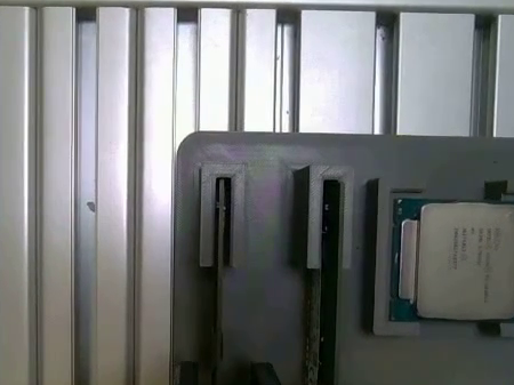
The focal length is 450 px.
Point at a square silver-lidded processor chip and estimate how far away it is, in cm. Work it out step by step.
Location: (470, 243)
Edge pixels: (467, 319), (472, 202)
Span in pixels = √((472 − 467)² + (319 − 202)²) = 117 px
Real span ≈ 4.2 cm
Depth = focal length × real span ÷ span in pixels = 450 × 4.2 ÷ 117 = 16.2 cm
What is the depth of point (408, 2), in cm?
17.8
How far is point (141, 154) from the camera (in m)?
0.18
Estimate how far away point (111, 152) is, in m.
0.18
